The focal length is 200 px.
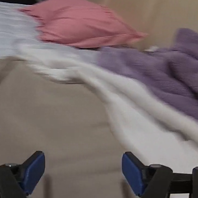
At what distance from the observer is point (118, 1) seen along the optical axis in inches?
44.50

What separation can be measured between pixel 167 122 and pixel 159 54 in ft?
1.444

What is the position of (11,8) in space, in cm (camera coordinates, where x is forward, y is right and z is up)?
(113.8, -54.9, 58.9)

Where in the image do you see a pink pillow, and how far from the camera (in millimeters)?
[83,24], 781 millimeters

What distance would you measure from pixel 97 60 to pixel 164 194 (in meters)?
0.634

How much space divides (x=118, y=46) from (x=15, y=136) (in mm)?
707

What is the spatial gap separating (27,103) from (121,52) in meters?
0.456

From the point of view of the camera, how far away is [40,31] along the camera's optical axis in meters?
0.848

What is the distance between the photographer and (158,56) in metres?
0.652

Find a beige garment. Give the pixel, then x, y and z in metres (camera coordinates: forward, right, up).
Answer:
(39, 114), at (0.247, -0.074, -0.019)

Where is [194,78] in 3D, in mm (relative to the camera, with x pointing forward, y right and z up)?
(477, 241, 53)

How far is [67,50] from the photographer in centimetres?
73.3

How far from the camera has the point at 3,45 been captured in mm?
621

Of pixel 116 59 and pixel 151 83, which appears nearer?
pixel 151 83

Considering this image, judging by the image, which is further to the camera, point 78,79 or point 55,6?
point 55,6

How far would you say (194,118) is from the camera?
428mm

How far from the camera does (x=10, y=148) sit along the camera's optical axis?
0.648 feet

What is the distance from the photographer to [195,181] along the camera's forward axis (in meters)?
0.075

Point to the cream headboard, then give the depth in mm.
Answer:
[183, 0], 728 mm

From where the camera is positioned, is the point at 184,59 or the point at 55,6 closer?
the point at 184,59
